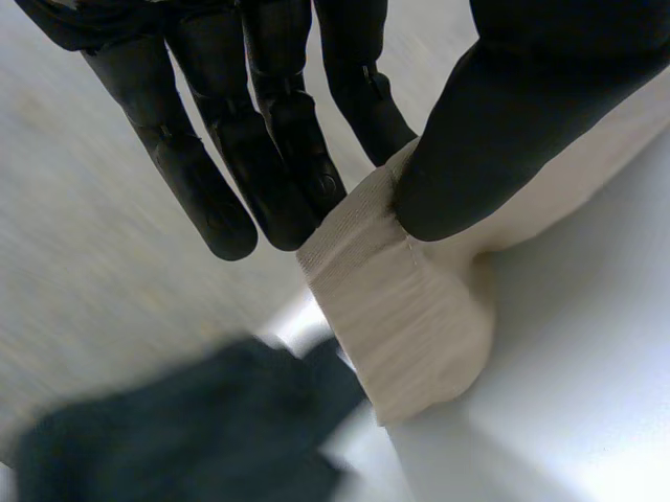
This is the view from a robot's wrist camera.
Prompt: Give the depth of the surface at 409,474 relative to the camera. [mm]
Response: around 257 mm

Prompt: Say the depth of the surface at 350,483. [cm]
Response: around 27.4 cm

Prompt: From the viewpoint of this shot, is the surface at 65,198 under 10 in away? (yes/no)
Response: no

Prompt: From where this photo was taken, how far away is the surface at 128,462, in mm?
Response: around 329 mm

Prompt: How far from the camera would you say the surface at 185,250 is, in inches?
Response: around 22.0 in

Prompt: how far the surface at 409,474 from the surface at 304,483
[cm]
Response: around 7.1 cm

